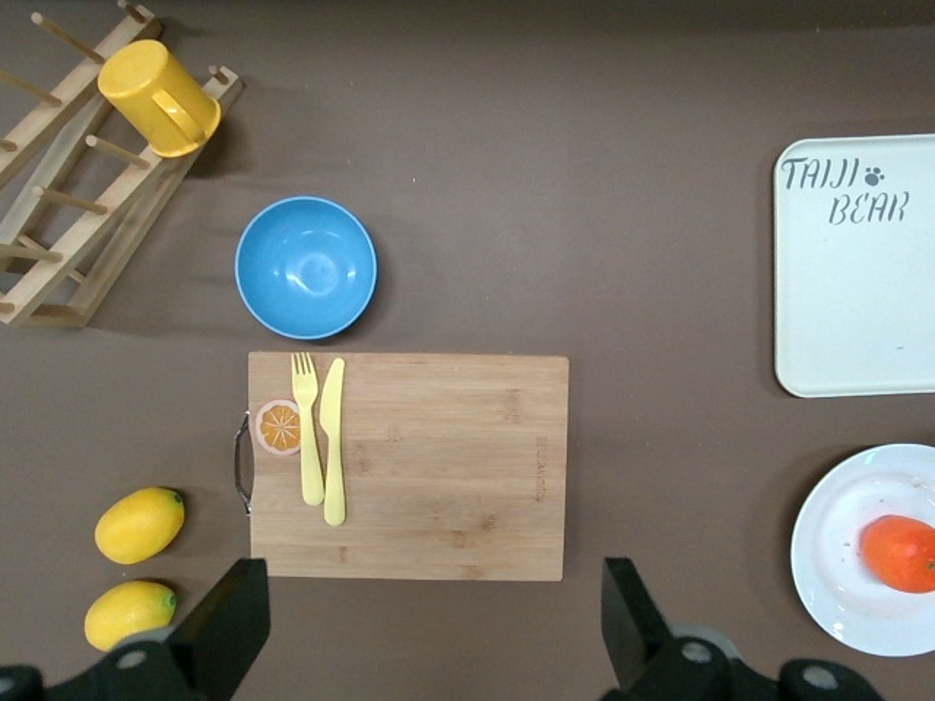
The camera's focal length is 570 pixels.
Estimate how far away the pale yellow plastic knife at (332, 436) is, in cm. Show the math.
Real span ≈ 17.0 cm
Edge pixels: (332, 362), (333, 525)
Apparent span = √((333 - 332)² + (525 - 362)²) = 163 px
Distance from the camera = focal length × real span / apparent span = 570 × 17.0 / 163 = 59.4 cm
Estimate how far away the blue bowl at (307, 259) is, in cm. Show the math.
Real span ≈ 13.6 cm
Edge pixels: (306, 197), (306, 339)
Apparent span = 339 - 197 = 142 px
Distance from the camera = focal length × real span / apparent span = 570 × 13.6 / 142 = 54.6 cm
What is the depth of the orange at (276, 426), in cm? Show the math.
Real span ≈ 5.6 cm
Edge pixels: (276, 400), (276, 454)
Apparent span = 454 - 400 = 54 px
Distance from the camera = focal length × real span / apparent span = 570 × 5.6 / 54 = 59.1 cm
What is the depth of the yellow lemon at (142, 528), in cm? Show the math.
Real span ≈ 6.3 cm
Edge pixels: (127, 497), (155, 553)
Apparent span = √((155 - 127)² + (553 - 497)²) = 63 px
Distance from the camera = focal length × real span / apparent span = 570 × 6.3 / 63 = 57.0 cm
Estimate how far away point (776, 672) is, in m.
0.616
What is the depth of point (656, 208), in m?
0.588
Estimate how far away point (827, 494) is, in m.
0.596
